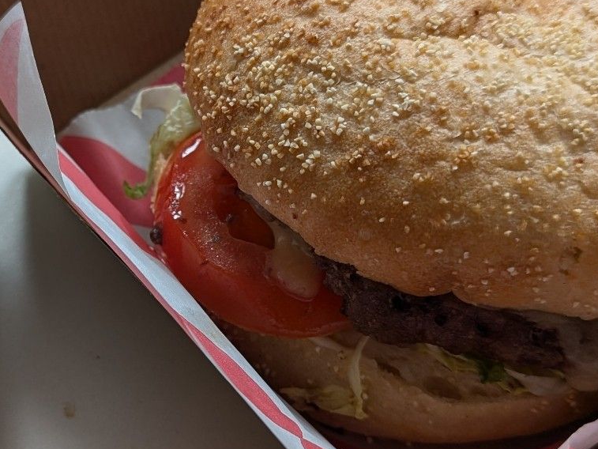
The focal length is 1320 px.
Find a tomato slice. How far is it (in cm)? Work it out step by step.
Position in the image: (230, 250)
Opposite edges: (163, 168), (299, 336)
Span in pixels = √((299 − 163)² + (336 − 168)²) = 216 px
Physical span ≈ 4.5 cm
Distance from the camera = focal length × physical span / span in pixels = 1320 × 4.5 / 216 = 27.5 cm
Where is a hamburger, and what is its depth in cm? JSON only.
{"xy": [453, 159], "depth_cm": 23.7}
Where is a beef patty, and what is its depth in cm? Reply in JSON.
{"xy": [536, 331], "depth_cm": 25.4}
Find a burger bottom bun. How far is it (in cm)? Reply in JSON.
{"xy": [407, 391], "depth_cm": 25.8}
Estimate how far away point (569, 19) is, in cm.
25.2
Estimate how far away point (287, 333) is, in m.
0.266
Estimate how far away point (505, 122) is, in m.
0.237
